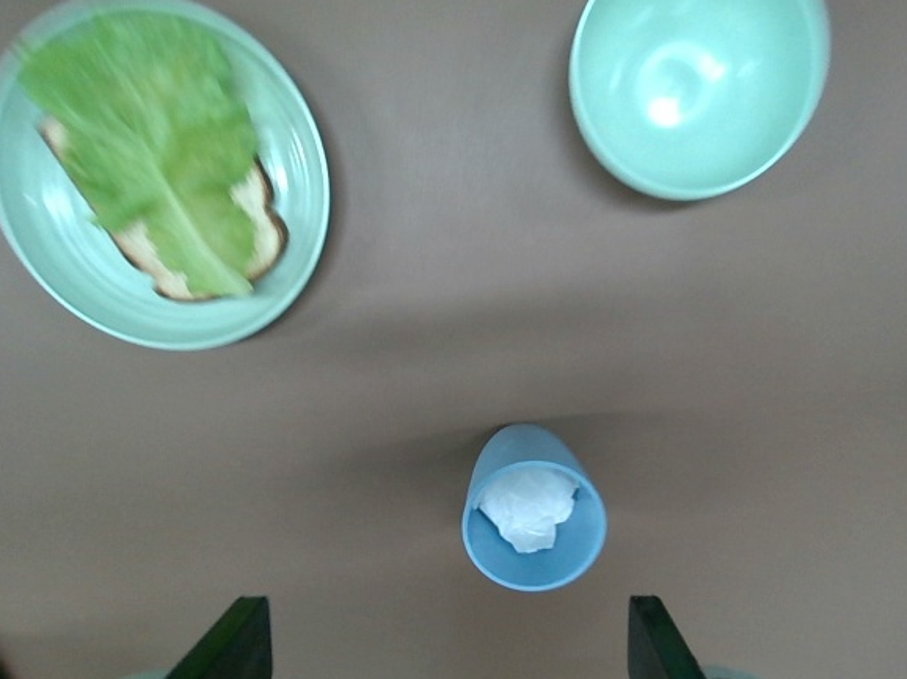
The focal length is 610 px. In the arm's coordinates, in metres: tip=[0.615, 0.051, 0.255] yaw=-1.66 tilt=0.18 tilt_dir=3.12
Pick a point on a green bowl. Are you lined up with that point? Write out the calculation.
Green bowl: pixel (692, 90)
Going straight down, the gripper lands at: (469, 370)
Error right in the picture ~ 0.140 m
Error up in the picture ~ 0.173 m
Picture right, in the arm's axes = (cos(yaw), sin(yaw)) = (cos(-1.66), sin(-1.66)) = (-0.089, -0.996)
Picture up, in the arm's axes = (-sin(yaw), cos(yaw)) = (0.996, -0.089)
Move = error right * picture right + error up * picture up = 0.140 * (-0.089, -0.996) + 0.173 * (0.996, -0.089) = (0.160, -0.155) m
Goal = tip + move = (0.615, 0.051) + (0.160, -0.155) = (0.775, -0.104) m
Distance to move = sqrt(0.160**2 + (-0.155)**2) = 0.223 m
Lined up (within 0.02 m)? 0.223 >= 0.02, so no
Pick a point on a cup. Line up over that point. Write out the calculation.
Cup: pixel (524, 444)
Going straight down, the gripper lands at: (469, 370)
Error right in the picture ~ 0.033 m
Error up in the picture ~ -0.031 m
Picture right, in the arm's axes = (cos(yaw), sin(yaw)) = (cos(-1.66), sin(-1.66)) = (-0.089, -0.996)
Picture up, in the arm's axes = (-sin(yaw), cos(yaw)) = (0.996, -0.089)
Move = error right * picture right + error up * picture up = 0.033 * (-0.089, -0.996) + (-0.031) * (0.996, -0.089) = (-0.034, -0.030) m
Goal = tip + move = (0.615, 0.051) + (-0.034, -0.030) = (0.581, 0.021) m
Distance to move = sqrt((-0.034)**2 + (-0.030)**2) = 0.045 m
Lined up before moving (within 0.02 m)? 0.045 >= 0.02, so no
